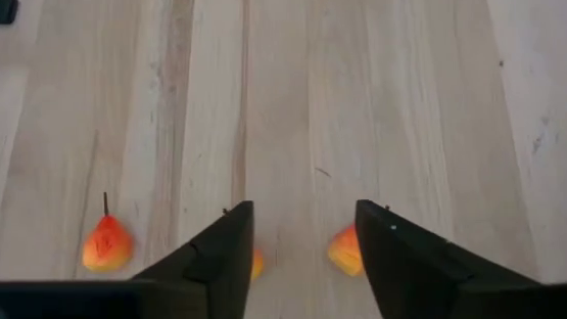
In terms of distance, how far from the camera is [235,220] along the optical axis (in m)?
0.087

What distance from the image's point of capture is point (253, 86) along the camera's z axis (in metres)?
0.251

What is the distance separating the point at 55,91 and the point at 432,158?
0.973ft

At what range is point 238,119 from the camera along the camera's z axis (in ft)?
0.805

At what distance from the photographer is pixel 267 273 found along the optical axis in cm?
21.8

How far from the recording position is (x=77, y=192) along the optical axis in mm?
239

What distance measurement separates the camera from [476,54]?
0.805ft

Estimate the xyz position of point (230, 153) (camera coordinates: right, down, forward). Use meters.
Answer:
(-0.039, -0.004, 0.239)

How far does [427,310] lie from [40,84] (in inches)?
12.52

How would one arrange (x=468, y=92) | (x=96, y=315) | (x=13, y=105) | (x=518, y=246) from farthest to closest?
(x=13, y=105) > (x=468, y=92) > (x=518, y=246) > (x=96, y=315)

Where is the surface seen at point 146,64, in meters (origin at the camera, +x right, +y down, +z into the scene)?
(-0.111, -0.077, 0.262)

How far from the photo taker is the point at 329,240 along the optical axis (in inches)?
8.68

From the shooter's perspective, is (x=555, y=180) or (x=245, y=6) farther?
(x=245, y=6)

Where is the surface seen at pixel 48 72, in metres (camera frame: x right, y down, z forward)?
(-0.197, -0.073, 0.266)

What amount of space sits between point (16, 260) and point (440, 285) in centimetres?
28.4

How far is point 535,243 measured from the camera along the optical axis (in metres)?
0.212

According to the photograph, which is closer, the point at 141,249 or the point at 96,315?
the point at 96,315

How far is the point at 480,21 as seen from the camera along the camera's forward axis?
0.825 ft

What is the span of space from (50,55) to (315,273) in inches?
10.94

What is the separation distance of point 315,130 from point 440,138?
87 mm

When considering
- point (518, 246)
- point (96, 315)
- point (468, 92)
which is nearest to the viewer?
point (96, 315)

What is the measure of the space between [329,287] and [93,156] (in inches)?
7.75

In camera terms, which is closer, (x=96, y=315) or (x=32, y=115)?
(x=96, y=315)
